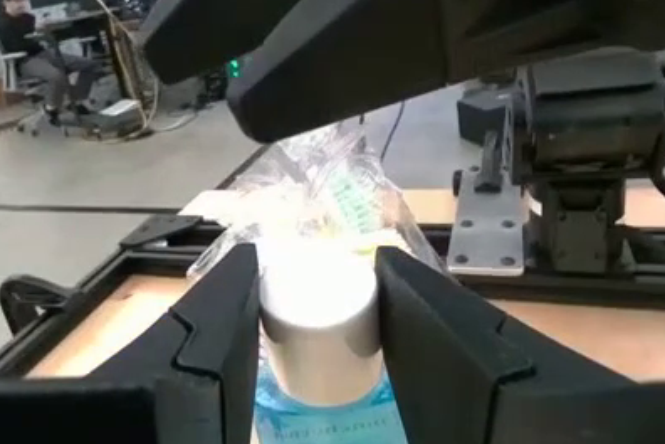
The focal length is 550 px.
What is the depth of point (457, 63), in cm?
9.7
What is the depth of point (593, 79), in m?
0.312
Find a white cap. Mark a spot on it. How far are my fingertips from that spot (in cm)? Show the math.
Where the fingertips would meet: pixel (318, 265), depth ≈ 11.0 cm
White cap: pixel (318, 280), depth ≈ 10.0 cm
Ahead = object depth − fingertip depth = 10.0 − 11.0 = -1.0 cm
Right of the fingertips ≈ -0.1 cm
Down from the fingertips ≈ 0.1 cm
Total distance = √(ahead² + right² + down²) = √((-1.0)² + (-0.1)² + 0.1²) = 1.0 cm
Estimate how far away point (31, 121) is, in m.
4.728
